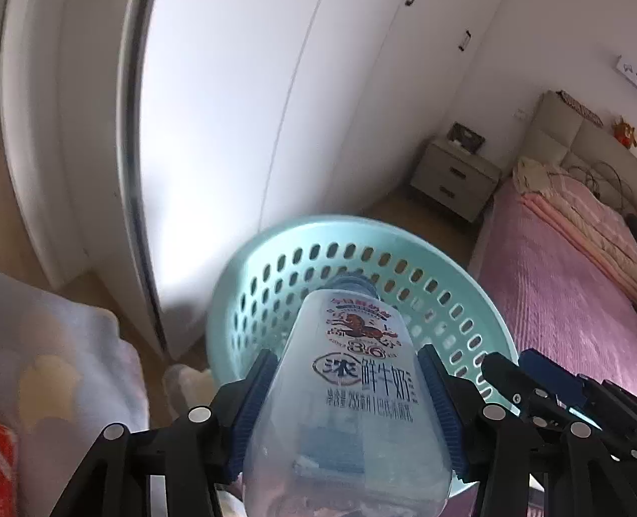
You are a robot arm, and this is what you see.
Range to the spot at pixel (312,508)? A rough figure will do. Answer in a sentence. Along the camera's viewing axis, the spot at pixel (312,508) is 6 centimetres out.
depth of the spot at pixel (591,320)
A rough figure will do. Answer in a sentence. Seen from the camera, the spot at pixel (591,320) lies at a depth of 66 centimetres.
From this vantage point, how far off is the spot at pixel (254,63)? A rough figure will do. Answer in a sentence. The distance between the lens and the spot at pixel (254,63) is 44 centimetres.
